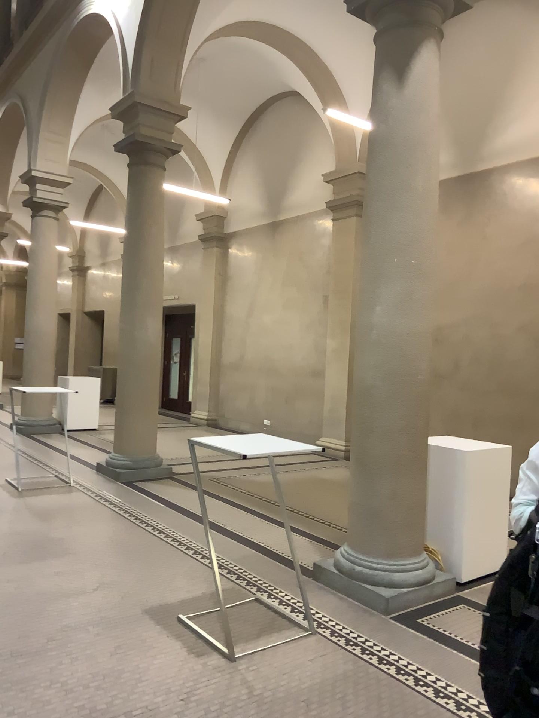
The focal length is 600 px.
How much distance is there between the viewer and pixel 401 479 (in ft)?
13.3

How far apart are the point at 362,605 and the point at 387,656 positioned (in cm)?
61

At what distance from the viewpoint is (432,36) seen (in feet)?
13.6

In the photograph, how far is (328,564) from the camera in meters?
4.25

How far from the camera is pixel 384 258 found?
4125 millimetres

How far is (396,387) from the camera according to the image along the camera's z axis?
13.3 feet

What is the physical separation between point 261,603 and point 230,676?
875 millimetres

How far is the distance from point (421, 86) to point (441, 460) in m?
2.67

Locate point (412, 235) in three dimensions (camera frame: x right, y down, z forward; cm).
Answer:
(97, -78, 402)

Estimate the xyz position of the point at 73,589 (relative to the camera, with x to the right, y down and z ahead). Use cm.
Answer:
(-127, 155, 390)

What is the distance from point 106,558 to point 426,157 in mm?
3686

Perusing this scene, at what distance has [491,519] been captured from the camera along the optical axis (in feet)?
15.1

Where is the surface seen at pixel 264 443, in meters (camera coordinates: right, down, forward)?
(-0.03, 0.54, 3.51)

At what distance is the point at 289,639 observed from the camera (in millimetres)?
3416

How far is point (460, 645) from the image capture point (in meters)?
3.44

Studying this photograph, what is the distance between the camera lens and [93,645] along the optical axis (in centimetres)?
321

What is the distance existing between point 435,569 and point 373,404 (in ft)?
4.17
